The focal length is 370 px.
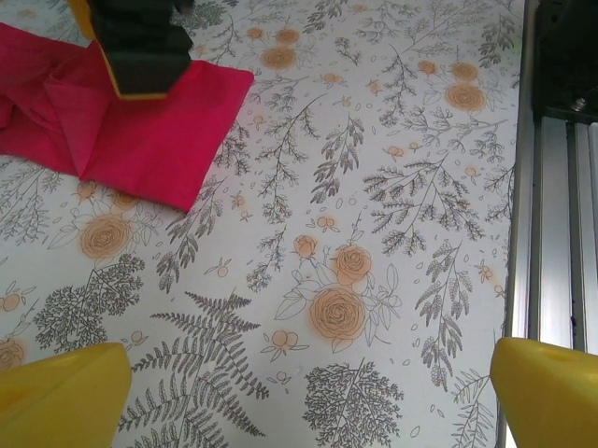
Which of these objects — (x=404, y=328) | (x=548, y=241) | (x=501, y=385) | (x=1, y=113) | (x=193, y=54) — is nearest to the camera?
(x=501, y=385)

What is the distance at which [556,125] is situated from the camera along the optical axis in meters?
0.35

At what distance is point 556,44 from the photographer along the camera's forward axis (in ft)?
1.23

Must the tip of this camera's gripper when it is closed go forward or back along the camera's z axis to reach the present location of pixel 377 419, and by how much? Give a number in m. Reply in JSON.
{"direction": "forward", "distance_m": 0.130}

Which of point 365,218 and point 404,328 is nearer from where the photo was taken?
point 404,328

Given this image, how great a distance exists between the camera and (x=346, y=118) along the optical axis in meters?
0.35

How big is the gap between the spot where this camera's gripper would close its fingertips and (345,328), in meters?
0.17

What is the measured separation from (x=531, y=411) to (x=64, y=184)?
0.36 meters

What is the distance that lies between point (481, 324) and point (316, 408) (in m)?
0.13

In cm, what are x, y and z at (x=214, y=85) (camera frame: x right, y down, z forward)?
(-8.4, -13.4, 34.7)

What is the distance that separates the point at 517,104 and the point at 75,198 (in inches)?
16.71

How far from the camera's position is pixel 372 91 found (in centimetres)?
37.3

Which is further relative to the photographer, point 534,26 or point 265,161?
point 534,26

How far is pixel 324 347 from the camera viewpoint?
9.67 inches

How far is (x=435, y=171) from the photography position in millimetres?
319

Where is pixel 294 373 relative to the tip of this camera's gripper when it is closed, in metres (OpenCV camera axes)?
(-0.007, 0.063, 0.144)

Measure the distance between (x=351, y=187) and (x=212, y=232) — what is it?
122 millimetres

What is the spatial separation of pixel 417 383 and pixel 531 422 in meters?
0.17

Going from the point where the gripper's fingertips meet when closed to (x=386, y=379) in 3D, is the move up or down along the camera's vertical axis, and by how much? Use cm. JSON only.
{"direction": "down", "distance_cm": 6.6}

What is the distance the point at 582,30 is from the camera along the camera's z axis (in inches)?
13.78

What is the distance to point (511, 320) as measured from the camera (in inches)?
9.93

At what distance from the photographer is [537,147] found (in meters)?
0.33

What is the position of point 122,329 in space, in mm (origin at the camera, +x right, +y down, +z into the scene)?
(-126, 74, 254)

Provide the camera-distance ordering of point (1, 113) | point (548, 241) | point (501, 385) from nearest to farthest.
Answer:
point (501, 385) → point (548, 241) → point (1, 113)

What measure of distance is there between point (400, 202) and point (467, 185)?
0.06m

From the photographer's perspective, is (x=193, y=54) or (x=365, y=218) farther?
(x=193, y=54)

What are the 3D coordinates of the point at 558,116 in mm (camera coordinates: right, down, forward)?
(247, -105, 347)
